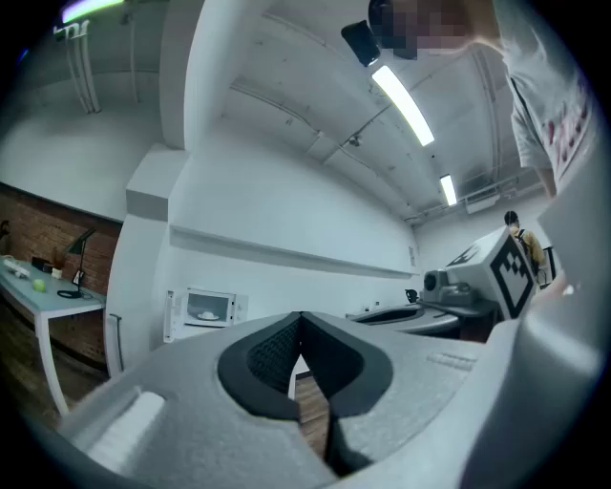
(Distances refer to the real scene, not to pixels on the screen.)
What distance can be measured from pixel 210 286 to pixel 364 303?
2194 millimetres

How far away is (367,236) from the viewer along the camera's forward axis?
241.3 centimetres

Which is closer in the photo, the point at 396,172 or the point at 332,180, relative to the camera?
the point at 332,180

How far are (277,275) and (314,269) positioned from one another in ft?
1.677

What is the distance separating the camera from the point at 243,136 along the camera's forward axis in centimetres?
156.9

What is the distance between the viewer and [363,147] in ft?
7.023

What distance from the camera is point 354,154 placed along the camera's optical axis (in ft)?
6.766

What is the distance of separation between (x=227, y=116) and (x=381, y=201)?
3534 mm

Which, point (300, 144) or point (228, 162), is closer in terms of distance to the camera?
point (228, 162)

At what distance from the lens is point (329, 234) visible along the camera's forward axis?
1.902 metres

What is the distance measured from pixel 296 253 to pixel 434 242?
14.924 feet

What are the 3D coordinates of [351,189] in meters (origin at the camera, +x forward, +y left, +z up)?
(2.563, -0.919, 1.004)

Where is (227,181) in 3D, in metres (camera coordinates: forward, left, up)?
(1.318, 0.775, 0.622)

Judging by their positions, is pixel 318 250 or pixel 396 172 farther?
pixel 396 172

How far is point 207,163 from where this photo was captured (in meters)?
1.233

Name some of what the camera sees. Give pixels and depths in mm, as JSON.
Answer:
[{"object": "microwave", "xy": [211, 308], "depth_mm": 890}]

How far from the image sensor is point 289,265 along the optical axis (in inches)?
64.53

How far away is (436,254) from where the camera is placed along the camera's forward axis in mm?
3416
